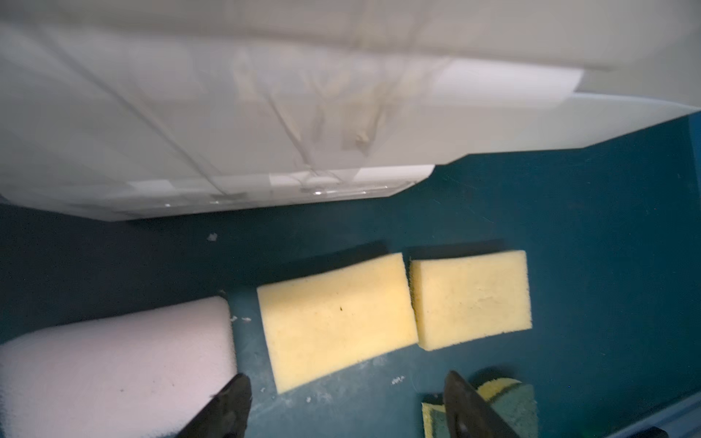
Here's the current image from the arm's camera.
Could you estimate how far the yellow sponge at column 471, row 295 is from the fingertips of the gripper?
16.0 centimetres.

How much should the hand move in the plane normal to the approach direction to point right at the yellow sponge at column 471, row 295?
10.9 centimetres right, 5.0 centimetres down.

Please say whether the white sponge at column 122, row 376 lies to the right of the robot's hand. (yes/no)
No.

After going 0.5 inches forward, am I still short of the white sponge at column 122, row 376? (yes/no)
Yes.

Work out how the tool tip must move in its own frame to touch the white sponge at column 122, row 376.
13.1 centimetres left, 4.5 centimetres down, 3.2 centimetres forward.

